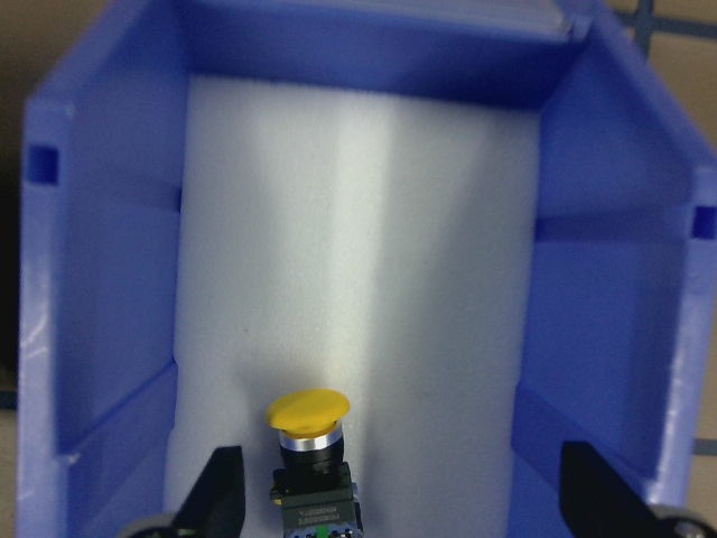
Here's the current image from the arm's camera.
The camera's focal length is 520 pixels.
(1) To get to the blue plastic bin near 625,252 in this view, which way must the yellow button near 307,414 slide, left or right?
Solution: right
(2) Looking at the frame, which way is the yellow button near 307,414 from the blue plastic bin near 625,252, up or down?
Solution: down
